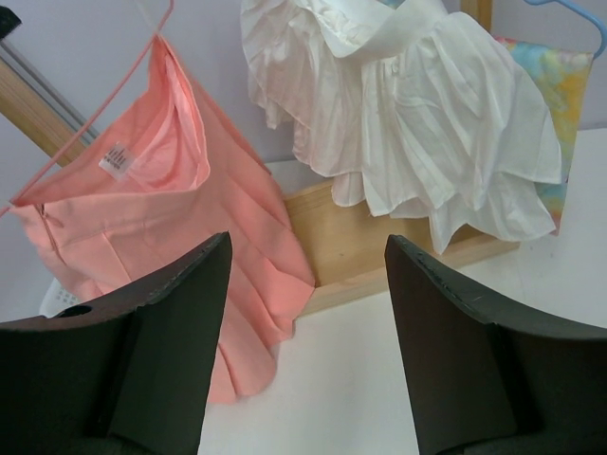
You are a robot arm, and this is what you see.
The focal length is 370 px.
1. distance from the multicoloured cloth at (545, 85) to pixel (15, 368)?
Approx. 42.0 cm
2. What's the distance from my viewpoint to pixel (438, 314)?
Approx. 9.5 cm
3. Between pixel (568, 333) and the multicoloured cloth at (545, 85), what's closest to the camera?
Pixel (568, 333)
4. Identify whichever of pixel (38, 114) and pixel (79, 51) lies farther from the camera.
Pixel (79, 51)
5. What's the depth of pixel (15, 368) in this frame?
Approx. 4.4 cm
6. ok so pixel (461, 129) and pixel (190, 367), which one is further away from the camera in this shot
Pixel (461, 129)
7. Kindly provide the distance between pixel (190, 367) and pixel (438, 314).
Approx. 6.8 cm
